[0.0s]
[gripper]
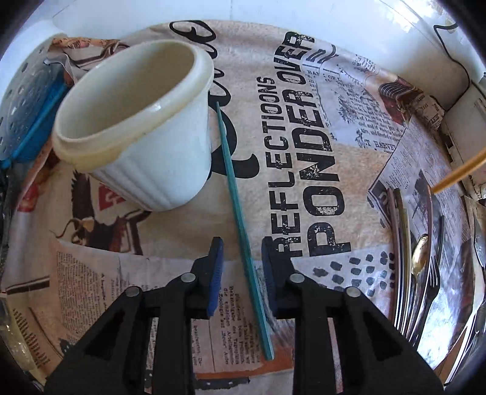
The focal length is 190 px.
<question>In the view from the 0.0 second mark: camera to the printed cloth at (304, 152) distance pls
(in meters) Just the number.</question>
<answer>0.165</answer>
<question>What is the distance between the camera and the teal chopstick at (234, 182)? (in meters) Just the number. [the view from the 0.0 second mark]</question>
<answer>0.149</answer>
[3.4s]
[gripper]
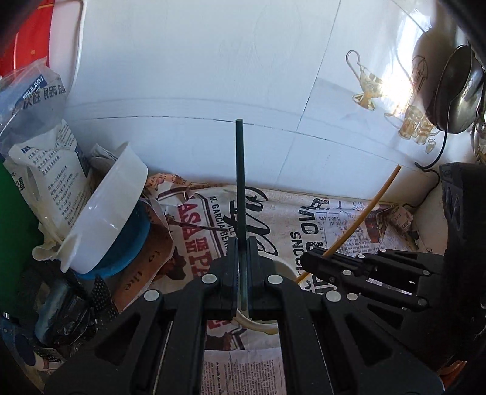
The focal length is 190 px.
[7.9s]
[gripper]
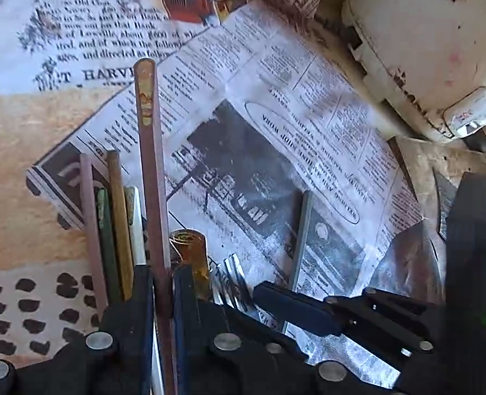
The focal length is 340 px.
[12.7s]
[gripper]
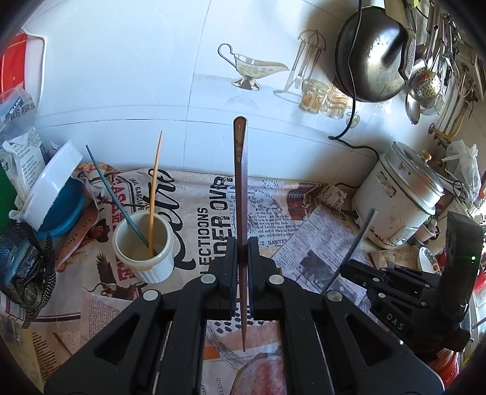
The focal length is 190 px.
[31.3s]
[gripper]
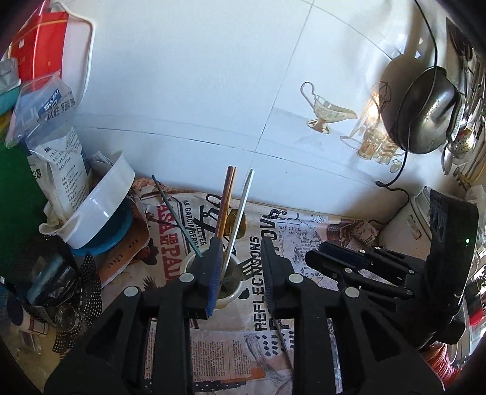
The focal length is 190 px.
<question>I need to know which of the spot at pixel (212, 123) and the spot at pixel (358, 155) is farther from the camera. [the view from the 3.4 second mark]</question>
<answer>spot at pixel (358, 155)</answer>
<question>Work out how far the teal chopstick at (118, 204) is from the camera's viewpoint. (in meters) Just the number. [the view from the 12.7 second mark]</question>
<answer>0.223</answer>
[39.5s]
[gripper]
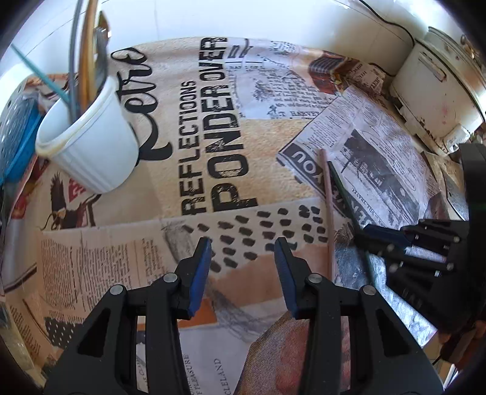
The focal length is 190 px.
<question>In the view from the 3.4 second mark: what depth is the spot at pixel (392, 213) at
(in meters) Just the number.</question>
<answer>0.423</answer>
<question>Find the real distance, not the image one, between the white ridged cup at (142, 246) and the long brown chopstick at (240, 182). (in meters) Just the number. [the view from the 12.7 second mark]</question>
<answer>0.247</answer>
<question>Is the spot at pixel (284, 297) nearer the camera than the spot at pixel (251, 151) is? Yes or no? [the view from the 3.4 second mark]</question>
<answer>Yes.</answer>
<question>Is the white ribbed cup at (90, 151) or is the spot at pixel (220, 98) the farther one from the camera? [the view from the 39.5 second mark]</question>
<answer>spot at pixel (220, 98)</answer>
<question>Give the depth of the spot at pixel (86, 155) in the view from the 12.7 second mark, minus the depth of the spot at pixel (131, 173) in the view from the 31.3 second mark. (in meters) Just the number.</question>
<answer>0.042</answer>
